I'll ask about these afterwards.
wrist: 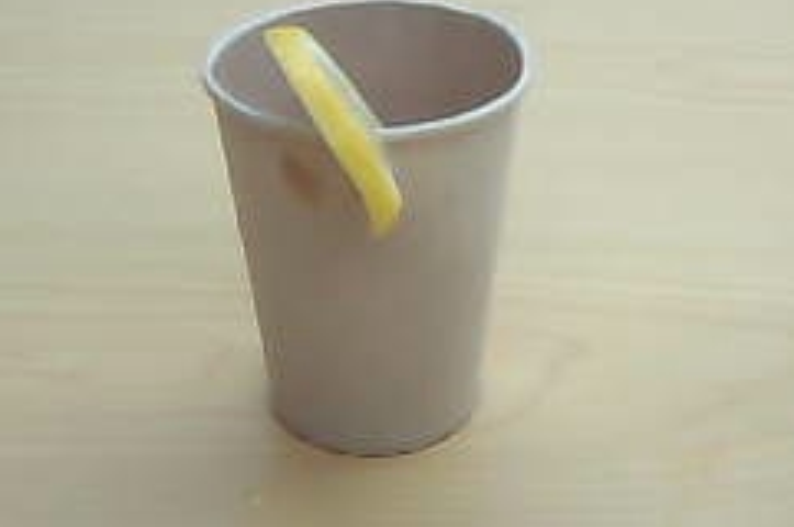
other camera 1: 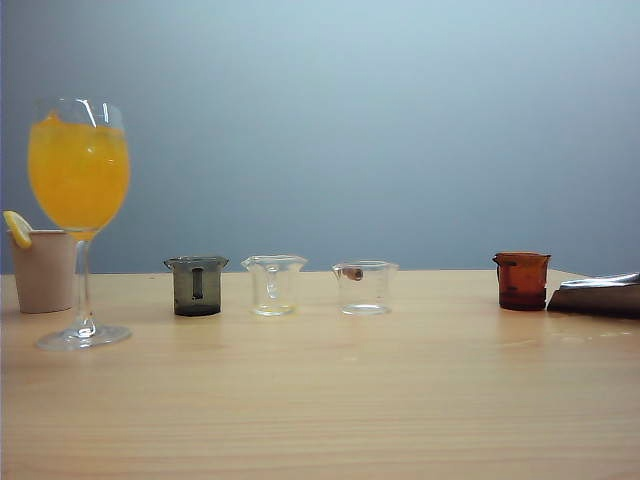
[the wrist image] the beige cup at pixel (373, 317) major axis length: 0.109m.
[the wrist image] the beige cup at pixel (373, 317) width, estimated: 0.059m.
